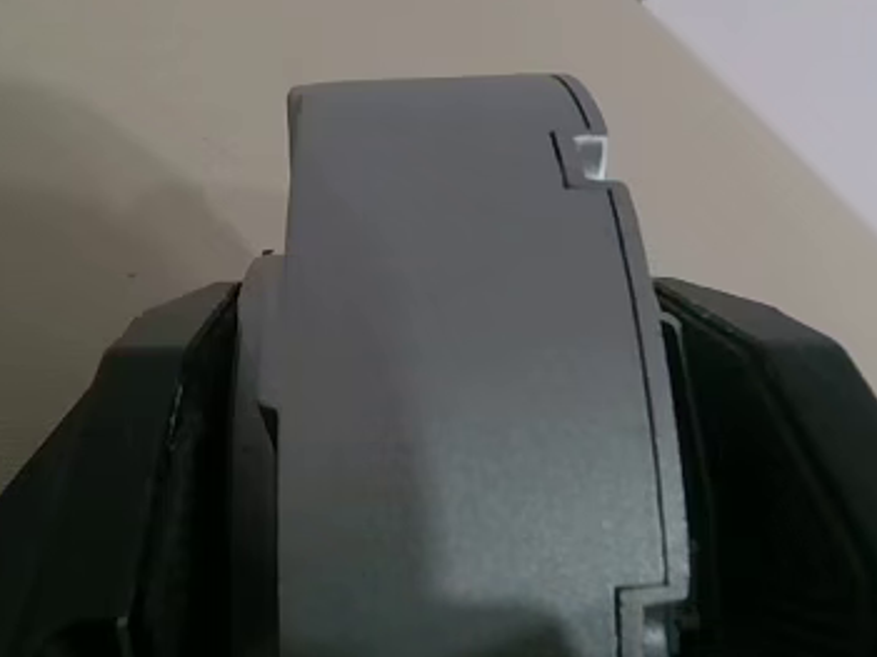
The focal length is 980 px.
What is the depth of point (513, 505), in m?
0.07
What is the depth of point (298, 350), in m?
0.07
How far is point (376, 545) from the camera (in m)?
0.07
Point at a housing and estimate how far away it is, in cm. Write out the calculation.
Pixel: (465, 443)
Edge pixels: (278, 457), (677, 443)
Apparent size = sqrt((677 - 278)^2 + (457 - 443)^2) = 399 px
Actual size: about 2.8 cm
Depth = focal length * actual size / apparent size = 980 * 2.8 / 399 = 6.9 cm
